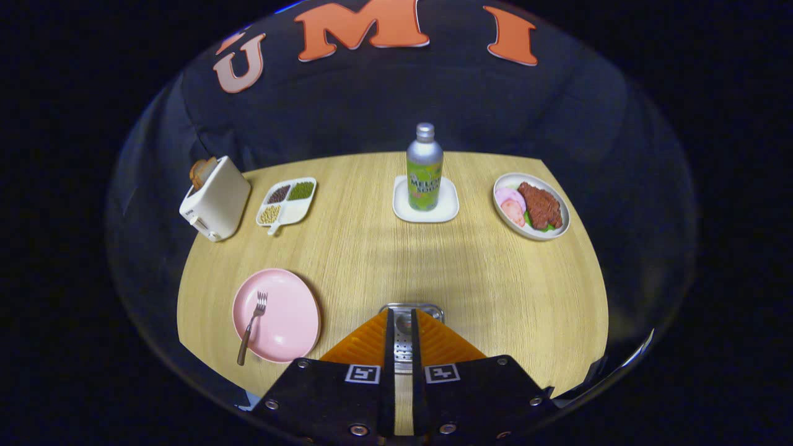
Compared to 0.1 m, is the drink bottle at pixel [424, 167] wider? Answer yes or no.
No.
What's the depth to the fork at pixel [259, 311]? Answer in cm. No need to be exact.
Around 29 cm.
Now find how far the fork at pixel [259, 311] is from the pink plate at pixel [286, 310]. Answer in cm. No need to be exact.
Approximately 7 cm.
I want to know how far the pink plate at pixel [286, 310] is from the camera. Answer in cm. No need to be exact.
The pink plate at pixel [286, 310] sits about 30 cm away.
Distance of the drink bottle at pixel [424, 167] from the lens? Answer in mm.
It's about 297 mm away.
